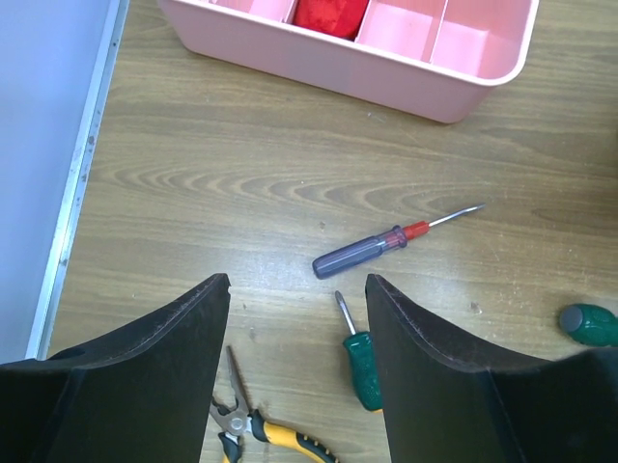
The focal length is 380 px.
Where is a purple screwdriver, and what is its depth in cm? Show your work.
Pixel: (357, 253)
Endpoints: (314, 271), (478, 204)
Size in the image = sqrt((478 - 314)^2 + (271 - 204)^2) = 177 px
Real size: about 15.5 cm
Distance from the camera = focal length * real size / size in the image = 380 * 15.5 / 177 = 33.3 cm
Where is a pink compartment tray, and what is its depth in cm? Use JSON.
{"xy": [386, 77], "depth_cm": 30.2}
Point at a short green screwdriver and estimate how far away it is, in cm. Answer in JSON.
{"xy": [362, 367], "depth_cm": 29.1}
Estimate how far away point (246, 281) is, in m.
0.330
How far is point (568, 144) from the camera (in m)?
0.352
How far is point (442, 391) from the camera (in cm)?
6.3
